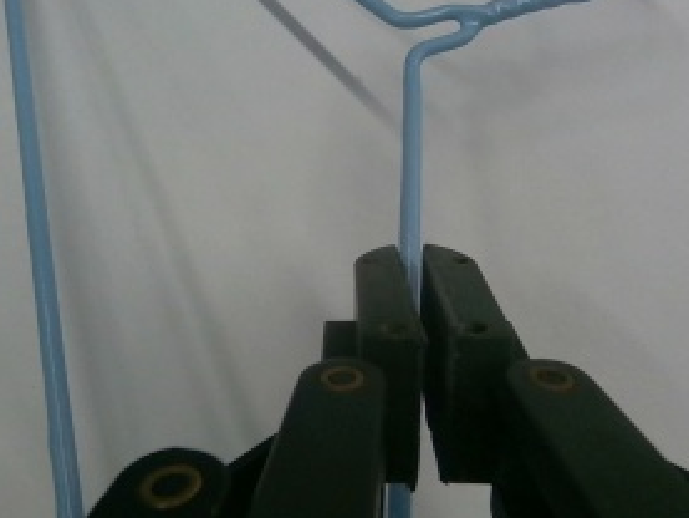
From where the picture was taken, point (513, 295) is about 15.4 centimeters away.
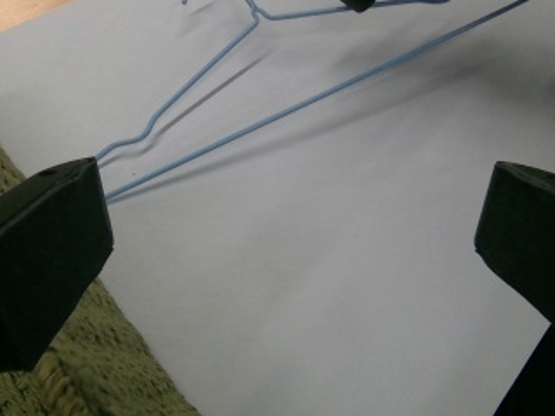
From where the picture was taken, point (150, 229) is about 25.3 centimeters away.
